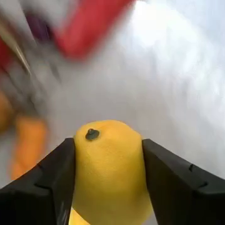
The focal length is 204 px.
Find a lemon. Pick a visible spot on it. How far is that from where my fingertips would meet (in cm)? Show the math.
Where the fingertips would meet: pixel (107, 148), depth ≈ 10.9 cm
Lemon: pixel (108, 164), depth ≈ 9.0 cm
Forward = object depth - fingertip depth = 9.0 - 10.9 = -1.9 cm
Right of the fingertips ≈ -0.1 cm
Down from the fingertips ≈ 0.4 cm
Distance = √(forward² + right² + down²) = √((-1.9)² + (-0.1)² + 0.4²) = 1.9 cm
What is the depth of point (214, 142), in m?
0.220
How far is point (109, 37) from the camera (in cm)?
21.9
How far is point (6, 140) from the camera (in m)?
0.277
